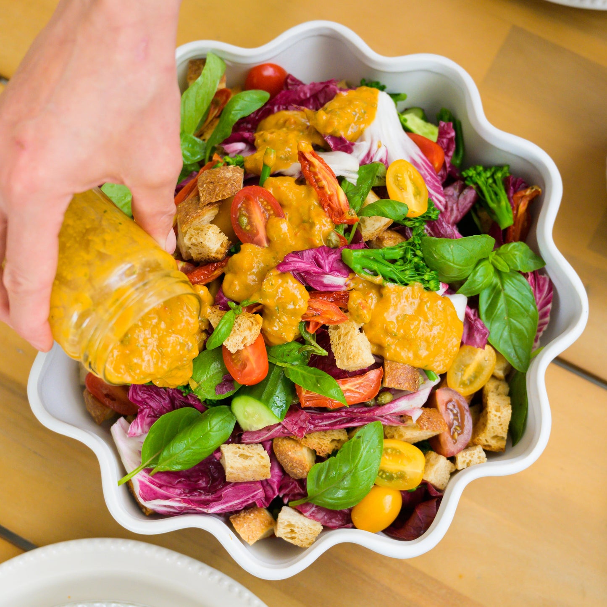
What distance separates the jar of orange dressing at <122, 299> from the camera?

13.7 inches.

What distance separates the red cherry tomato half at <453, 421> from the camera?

18.0 inches.

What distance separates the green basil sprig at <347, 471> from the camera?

16.7 inches.

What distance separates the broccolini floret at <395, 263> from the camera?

16.9 inches.

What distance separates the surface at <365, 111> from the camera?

17.6 inches.

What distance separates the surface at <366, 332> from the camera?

16.7 inches.

